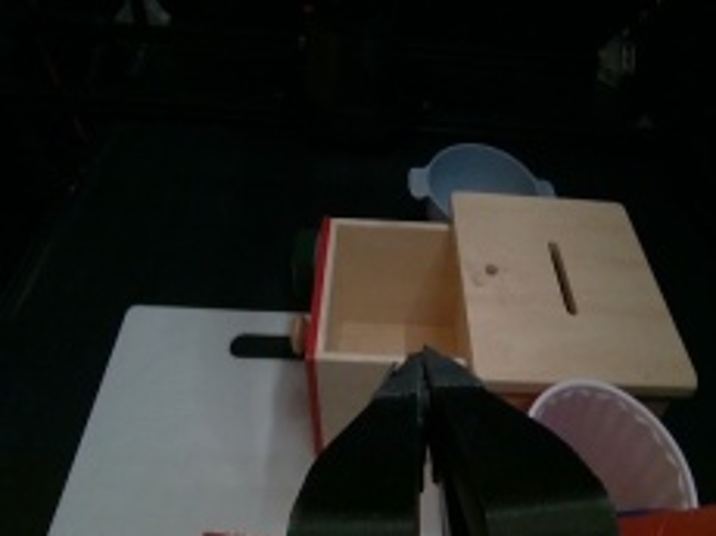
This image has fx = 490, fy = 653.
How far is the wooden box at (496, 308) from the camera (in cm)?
38.7
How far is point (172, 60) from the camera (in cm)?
79.6
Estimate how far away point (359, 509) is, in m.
0.075
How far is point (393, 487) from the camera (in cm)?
8.0
